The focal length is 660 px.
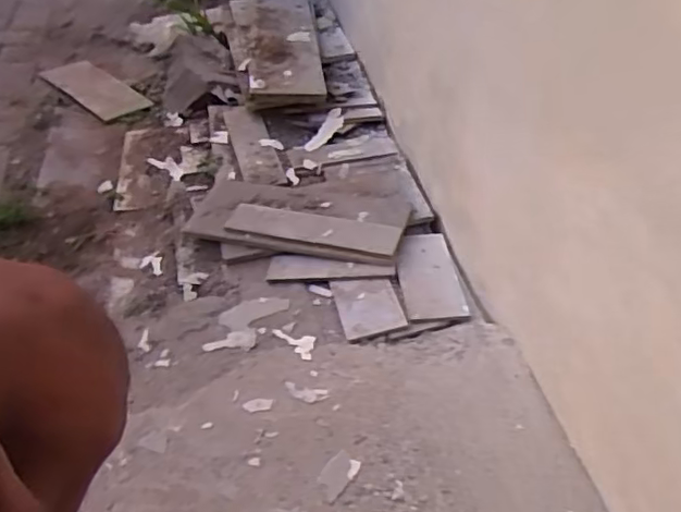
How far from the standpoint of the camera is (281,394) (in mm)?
818

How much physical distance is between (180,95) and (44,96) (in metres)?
0.33

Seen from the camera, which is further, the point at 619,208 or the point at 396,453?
the point at 396,453

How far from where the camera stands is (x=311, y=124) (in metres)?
1.36

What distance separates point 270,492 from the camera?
71.1 cm

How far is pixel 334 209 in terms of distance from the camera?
109.6 cm

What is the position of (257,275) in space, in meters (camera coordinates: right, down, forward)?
(-0.130, 0.030, 1.033)

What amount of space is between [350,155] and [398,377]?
21.56 inches

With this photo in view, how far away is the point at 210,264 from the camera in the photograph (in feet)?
3.48

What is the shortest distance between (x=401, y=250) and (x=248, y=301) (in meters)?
0.25

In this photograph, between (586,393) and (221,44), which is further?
(221,44)

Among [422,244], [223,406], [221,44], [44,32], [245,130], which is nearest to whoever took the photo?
[223,406]

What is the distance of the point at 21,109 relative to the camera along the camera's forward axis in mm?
1528

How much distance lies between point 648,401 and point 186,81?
1260mm

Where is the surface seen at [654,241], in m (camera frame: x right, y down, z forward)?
(0.270, -0.013, 0.568)

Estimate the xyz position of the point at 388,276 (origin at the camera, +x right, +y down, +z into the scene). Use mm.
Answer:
(73, 30, 989)

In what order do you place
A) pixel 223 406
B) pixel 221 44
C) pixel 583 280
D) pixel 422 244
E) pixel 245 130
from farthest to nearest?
pixel 221 44 > pixel 245 130 > pixel 422 244 > pixel 223 406 > pixel 583 280

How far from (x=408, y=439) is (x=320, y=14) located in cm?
129.0

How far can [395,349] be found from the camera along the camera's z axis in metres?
0.89

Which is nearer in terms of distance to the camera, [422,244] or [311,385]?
[311,385]

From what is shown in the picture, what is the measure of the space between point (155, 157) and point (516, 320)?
2.758ft

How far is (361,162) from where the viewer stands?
1.24 meters

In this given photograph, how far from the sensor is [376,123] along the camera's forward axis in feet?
4.43
